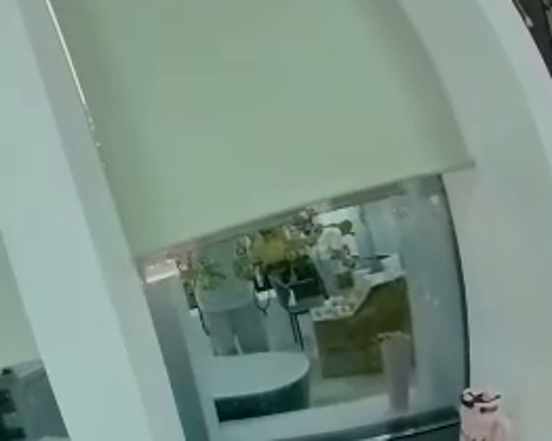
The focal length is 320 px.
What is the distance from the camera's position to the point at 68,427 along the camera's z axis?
45.7 cm

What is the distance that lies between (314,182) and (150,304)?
0.56 metres

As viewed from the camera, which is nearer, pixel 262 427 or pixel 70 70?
pixel 70 70

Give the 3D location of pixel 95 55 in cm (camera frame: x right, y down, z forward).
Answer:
(-37.9, -42.9, 70.6)

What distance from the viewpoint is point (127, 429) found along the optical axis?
1.559ft

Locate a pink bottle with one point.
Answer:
(477, 439)

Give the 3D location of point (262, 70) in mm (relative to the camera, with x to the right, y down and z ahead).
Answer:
(-11, -317, 729)

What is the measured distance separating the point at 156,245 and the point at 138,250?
0.04m

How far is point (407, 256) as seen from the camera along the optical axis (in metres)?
0.95

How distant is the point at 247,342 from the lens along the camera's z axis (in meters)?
0.89

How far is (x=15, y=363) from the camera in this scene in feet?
1.89

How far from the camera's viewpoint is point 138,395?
1.597 ft

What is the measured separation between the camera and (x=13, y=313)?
0.59 meters

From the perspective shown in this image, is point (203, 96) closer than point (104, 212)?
No

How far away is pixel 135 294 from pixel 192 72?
503 mm

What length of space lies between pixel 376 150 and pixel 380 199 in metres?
0.24

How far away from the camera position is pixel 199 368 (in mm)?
877

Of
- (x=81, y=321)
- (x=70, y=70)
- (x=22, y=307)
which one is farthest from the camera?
(x=70, y=70)
